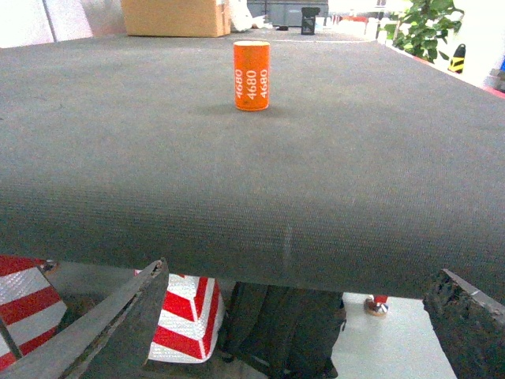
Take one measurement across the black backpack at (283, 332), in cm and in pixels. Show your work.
Physical span ~ 33.4 cm
Opposite edges: (222, 327), (336, 338)
Span in pixels = sqrt((336 - 222)**2 + (338 - 327)**2) = 115 px
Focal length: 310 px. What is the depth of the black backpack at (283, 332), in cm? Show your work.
Depth = focal length * physical span / span in pixels = 310 * 33.4 / 115 = 90.0 cm
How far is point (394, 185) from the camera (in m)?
0.25
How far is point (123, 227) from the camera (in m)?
0.25
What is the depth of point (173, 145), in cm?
31.7
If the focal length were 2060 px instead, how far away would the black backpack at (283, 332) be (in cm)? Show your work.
Depth = focal length * physical span / span in pixels = 2060 * 33.4 / 115 = 598.3 cm
